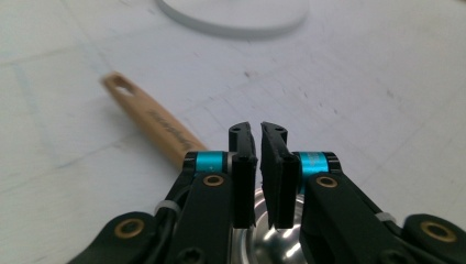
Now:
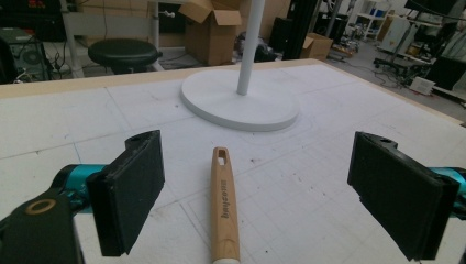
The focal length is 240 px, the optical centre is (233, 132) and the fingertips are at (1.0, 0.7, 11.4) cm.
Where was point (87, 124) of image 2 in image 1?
[32, 39]
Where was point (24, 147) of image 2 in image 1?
out of view
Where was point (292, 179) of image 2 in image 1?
[297, 96]
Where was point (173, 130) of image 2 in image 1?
[145, 41]
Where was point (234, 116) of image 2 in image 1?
[225, 19]
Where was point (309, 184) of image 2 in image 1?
[317, 100]
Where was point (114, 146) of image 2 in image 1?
[70, 66]
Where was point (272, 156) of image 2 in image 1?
[271, 69]
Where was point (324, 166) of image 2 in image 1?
[337, 79]
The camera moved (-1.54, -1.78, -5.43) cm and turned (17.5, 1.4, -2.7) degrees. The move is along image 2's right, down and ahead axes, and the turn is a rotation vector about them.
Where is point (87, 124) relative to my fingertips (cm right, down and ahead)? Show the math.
Same point in image 1: (32, 39)
Lens distortion: small
With the camera's turn undone = (32, 39) rotated by (-17.5, -1.4, 2.7) degrees = (40, 107)
Disparity in x = 40 - 87 = -47 px
Pixels from centre = 40 - 233 = -193 px
Depth = (focal length * move right - pixels from centre * move ahead) / disparity = (240 * (-1.54) - (-193) * (-5.43)) / (-47) = (-369.6 - 1047.99) / (-47) = -1417.59 / (-47) = 30.2 cm
Right of the camera ≈ -18.6 cm
Down from the camera ≈ -0.9 cm
Offset = (right, down, depth) - fingertips = (-18.6, -0.9, 30.2) - (1.0, 0.7, 11.4) = (-19.6, -1.6, 18.8) cm
Is that point where the fingertips would close? no
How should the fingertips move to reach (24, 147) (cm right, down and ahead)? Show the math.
Same point in image 1: out of view, so can't triangulate
Depth ≈ 25.1 cm
Right of the camera ≈ -22.1 cm
Down from the camera ≈ 1.7 cm
Offset = (right, down, depth) - fingertips = (-22.1, 1.7, 25.1) - (1.0, 0.7, 11.4) = (-23.1, 1.0, 13.7) cm
Is that point where the fingertips would close? no
